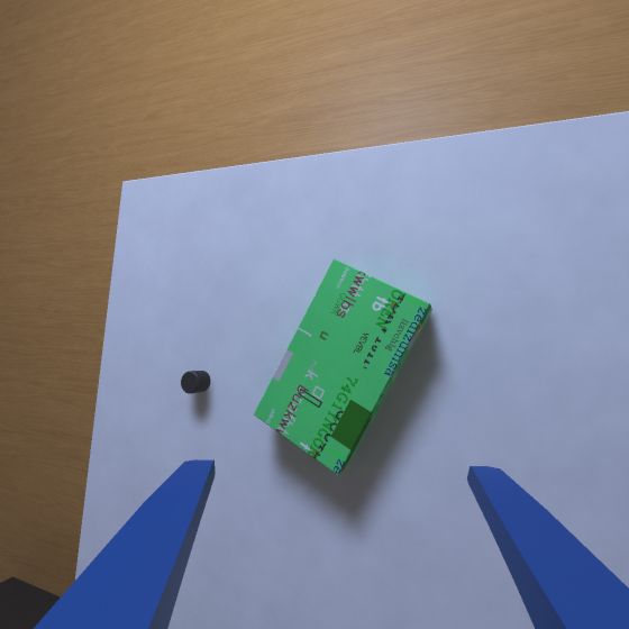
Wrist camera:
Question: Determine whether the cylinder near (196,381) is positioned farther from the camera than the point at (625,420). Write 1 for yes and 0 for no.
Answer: 1

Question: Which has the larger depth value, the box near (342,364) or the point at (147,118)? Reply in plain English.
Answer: Comparing how far the box near (342,364) and the point at (147,118) are from the camera, the farther is the point at (147,118).

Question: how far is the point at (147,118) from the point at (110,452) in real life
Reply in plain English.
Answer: The Euclidean distance from the point at (110,452) to the point at (147,118) measures 57.1 inches.

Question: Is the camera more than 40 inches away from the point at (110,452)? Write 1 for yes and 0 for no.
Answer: 0

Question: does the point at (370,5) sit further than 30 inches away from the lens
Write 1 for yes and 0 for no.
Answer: 1

